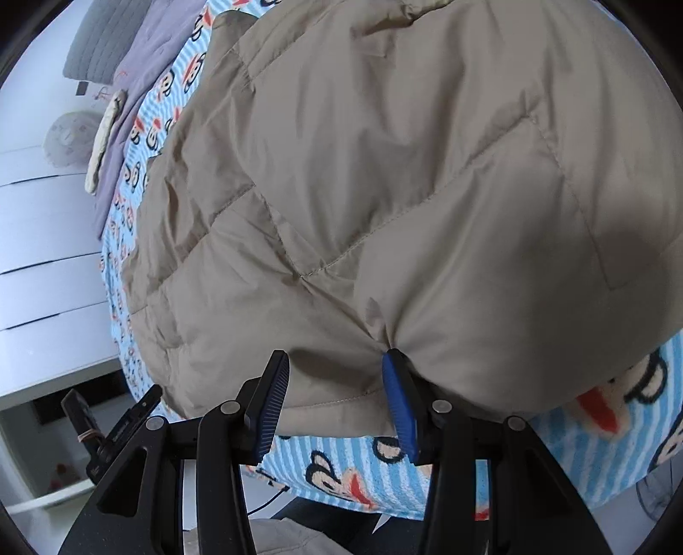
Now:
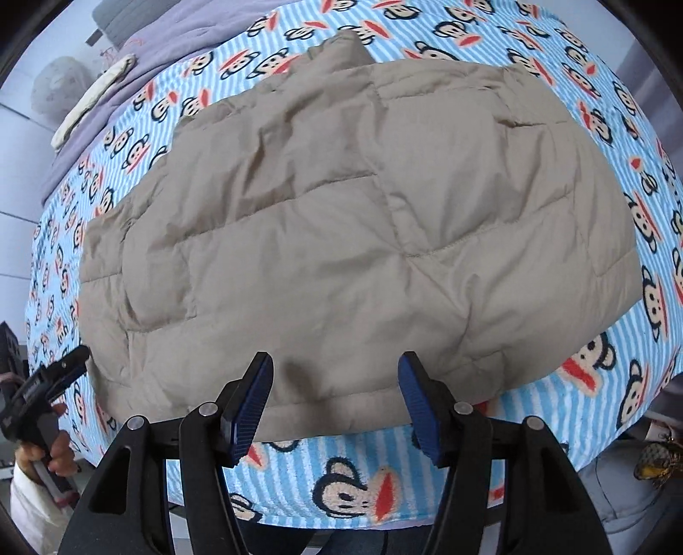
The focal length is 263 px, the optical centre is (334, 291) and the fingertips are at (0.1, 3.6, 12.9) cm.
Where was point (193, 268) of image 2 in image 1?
[172, 306]
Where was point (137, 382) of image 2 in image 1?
[178, 388]
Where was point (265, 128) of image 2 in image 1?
[168, 176]
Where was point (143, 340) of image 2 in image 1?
[174, 355]
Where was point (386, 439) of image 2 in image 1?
[351, 444]
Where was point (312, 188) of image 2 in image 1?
[212, 221]
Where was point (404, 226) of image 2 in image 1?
[289, 242]
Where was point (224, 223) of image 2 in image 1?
[177, 266]
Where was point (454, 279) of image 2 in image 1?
[360, 293]
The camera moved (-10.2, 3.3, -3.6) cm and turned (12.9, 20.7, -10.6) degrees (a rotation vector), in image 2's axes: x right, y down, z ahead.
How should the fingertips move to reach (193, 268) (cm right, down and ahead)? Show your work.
Match in image 1: (172, 306)
Lens distortion: too large to triangulate
Depth by eye ≈ 16.4 cm
Right of the camera ≈ -9.9 cm
Down from the camera ≈ -1.6 cm
Offset = (right, down, depth) − fingertips = (-9.9, -1.6, 16.4) − (0.1, 3.6, 12.9) = (-10.0, -5.2, 3.5) cm
If I closed now, would that point be between the fingertips? no
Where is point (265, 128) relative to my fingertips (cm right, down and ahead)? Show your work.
Match in image 1: (168, 176)
Lens distortion: too large to triangulate
Depth by eye ≈ 14.3 cm
Right of the camera ≈ -4.5 cm
Down from the camera ≈ -10.6 cm
Offset = (right, down, depth) − fingertips = (-4.5, -10.6, 14.3) − (0.1, 3.6, 12.9) = (-4.6, -14.2, 1.4) cm
If I closed now, would that point be between the fingertips? no
